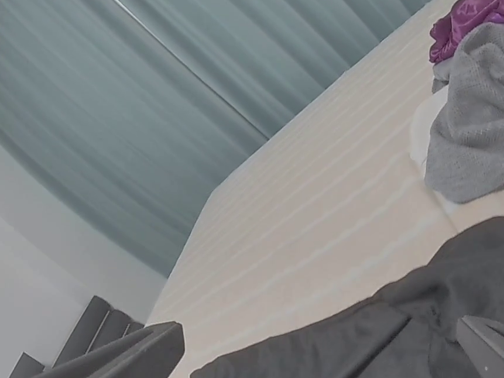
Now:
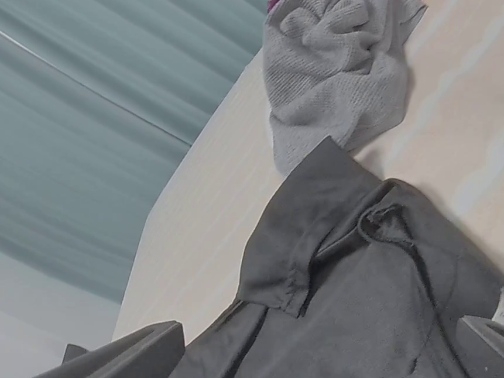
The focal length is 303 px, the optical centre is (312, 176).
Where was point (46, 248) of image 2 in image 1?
[98, 201]
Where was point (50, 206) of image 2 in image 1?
[114, 162]
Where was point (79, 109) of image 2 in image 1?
[166, 78]
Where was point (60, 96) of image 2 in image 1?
[150, 61]
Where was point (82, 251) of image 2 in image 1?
[133, 212]
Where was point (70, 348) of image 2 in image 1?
[96, 300]
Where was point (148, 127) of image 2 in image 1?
[230, 110]
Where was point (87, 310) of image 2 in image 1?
[122, 268]
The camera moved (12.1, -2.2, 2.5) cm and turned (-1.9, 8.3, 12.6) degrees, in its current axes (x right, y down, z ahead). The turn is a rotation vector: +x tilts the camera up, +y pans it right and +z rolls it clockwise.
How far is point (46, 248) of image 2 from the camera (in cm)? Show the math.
In image 1: (98, 201)
Lens distortion: too large to triangulate
Depth by eye ≈ 171.4 cm
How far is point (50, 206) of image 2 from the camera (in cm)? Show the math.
In image 1: (114, 162)
Lens distortion: too large to triangulate
Depth by eye ≈ 156.2 cm
